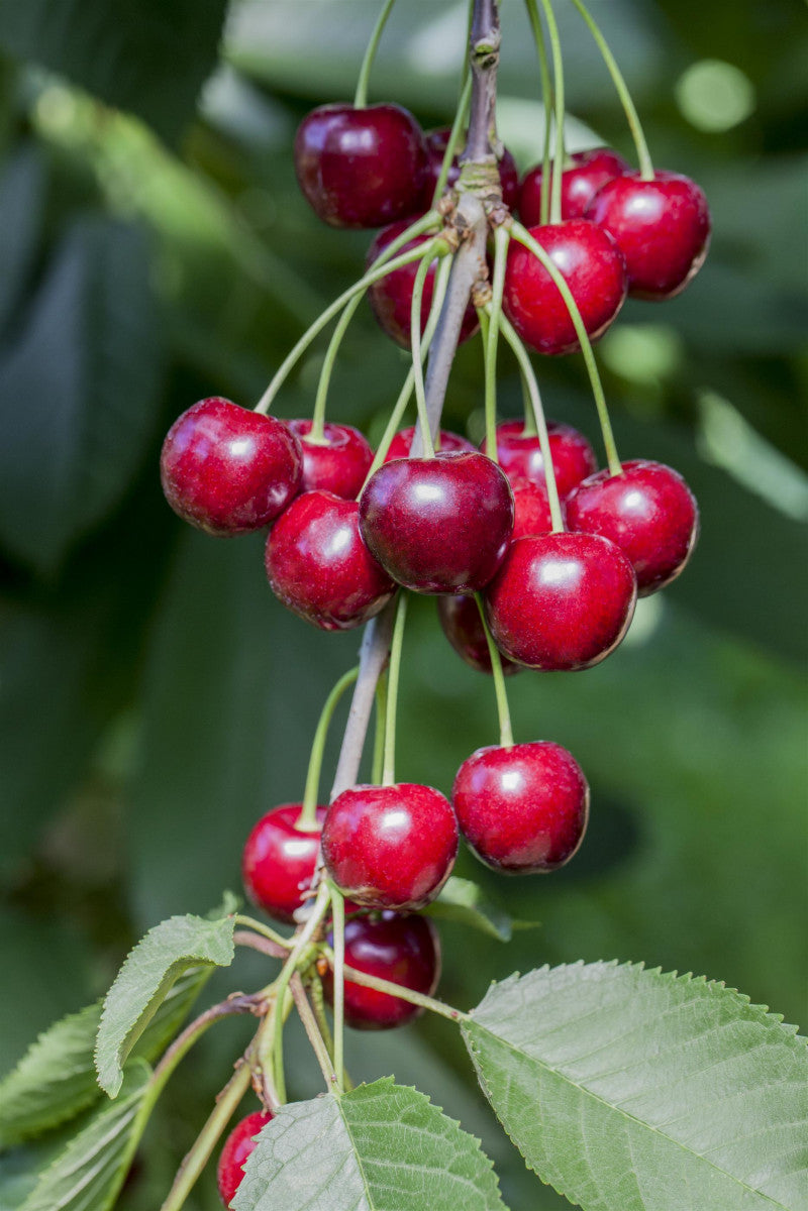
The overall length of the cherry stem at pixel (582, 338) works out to 4.4 centimetres.
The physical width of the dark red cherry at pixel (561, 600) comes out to 2.4 centimetres.
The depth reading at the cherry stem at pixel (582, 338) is 29.8 centimetres.
